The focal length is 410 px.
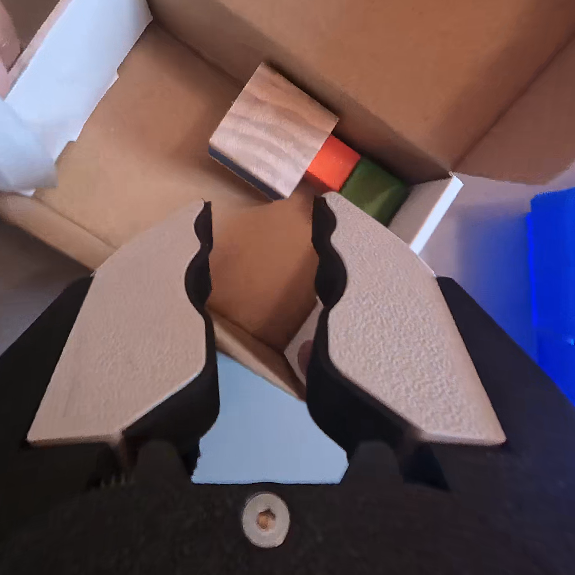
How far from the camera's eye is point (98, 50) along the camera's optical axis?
0.153 meters

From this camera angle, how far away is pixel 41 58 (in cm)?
12.5

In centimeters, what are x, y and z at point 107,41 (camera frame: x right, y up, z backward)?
(-7.5, 10.2, -15.3)

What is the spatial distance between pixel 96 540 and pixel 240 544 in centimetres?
1.7

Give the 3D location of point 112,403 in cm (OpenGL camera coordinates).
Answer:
(-2.9, -1.8, -6.9)

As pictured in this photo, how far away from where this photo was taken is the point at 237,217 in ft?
0.653

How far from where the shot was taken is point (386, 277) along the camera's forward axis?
0.312 feet

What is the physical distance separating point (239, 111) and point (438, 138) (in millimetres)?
77

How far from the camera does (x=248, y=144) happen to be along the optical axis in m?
0.157

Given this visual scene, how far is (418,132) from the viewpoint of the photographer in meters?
0.153

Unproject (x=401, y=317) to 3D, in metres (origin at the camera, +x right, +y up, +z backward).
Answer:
(0.022, -0.005, -0.086)

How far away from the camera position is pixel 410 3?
13.0cm

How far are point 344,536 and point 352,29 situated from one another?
0.478 ft

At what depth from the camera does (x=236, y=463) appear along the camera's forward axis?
0.218 meters

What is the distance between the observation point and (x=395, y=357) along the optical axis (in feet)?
0.257
